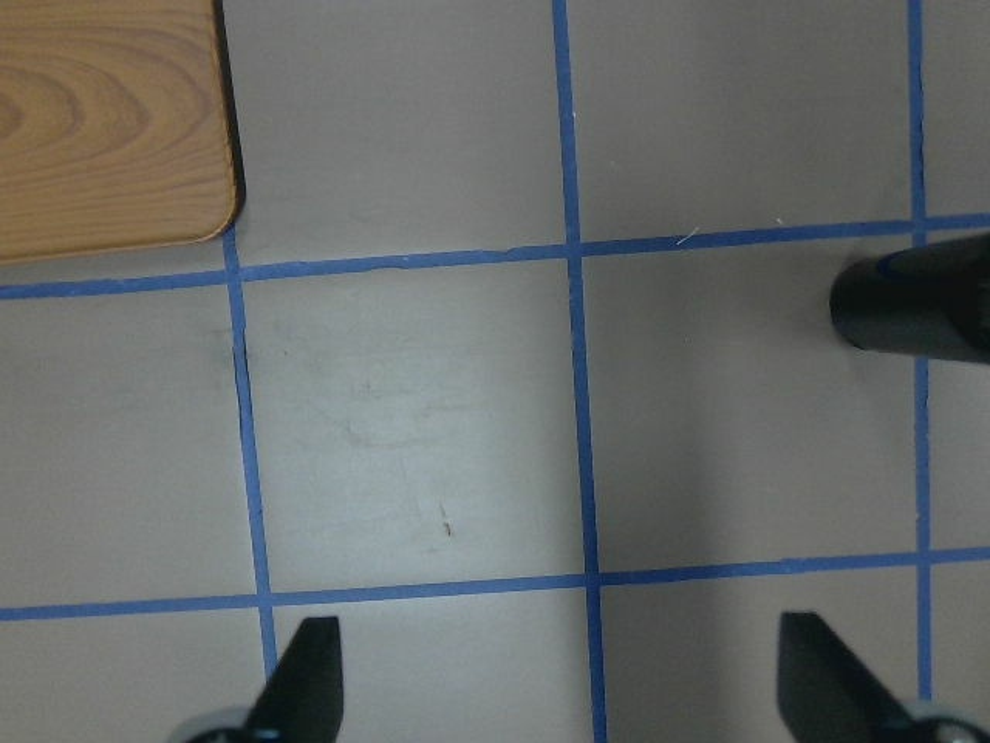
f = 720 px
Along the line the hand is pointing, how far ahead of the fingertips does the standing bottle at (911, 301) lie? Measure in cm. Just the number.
25.3
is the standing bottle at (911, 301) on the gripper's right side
yep
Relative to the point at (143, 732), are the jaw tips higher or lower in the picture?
higher
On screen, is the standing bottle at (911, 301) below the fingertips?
nope
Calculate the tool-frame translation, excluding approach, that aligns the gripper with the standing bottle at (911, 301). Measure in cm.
right 22.2, up 7.2
